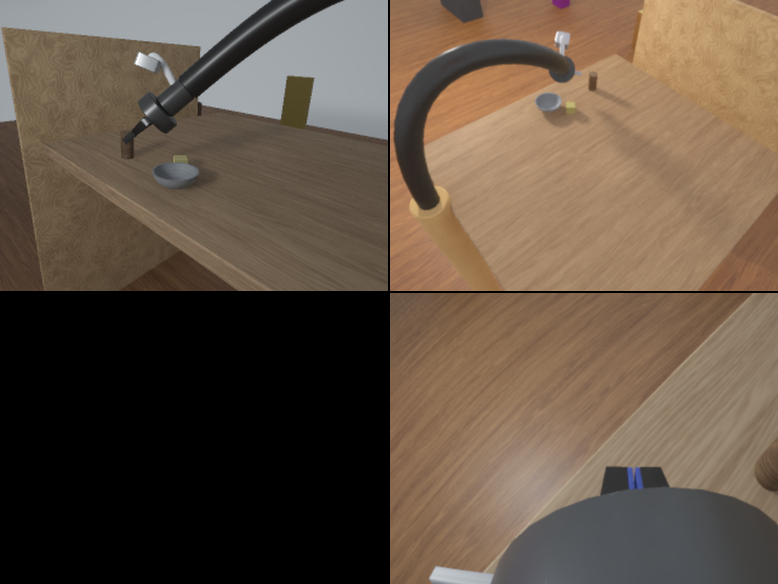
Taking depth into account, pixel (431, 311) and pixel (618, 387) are 1473 mm apart.
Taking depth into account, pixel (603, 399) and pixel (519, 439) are 369 mm apart.
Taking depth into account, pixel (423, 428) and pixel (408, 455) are 149 mm apart.
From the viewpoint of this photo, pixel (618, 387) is 1200 mm away.
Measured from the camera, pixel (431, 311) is 1771 mm away.
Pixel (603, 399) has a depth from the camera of 1189 mm.
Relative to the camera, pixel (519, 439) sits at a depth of 1189 mm.
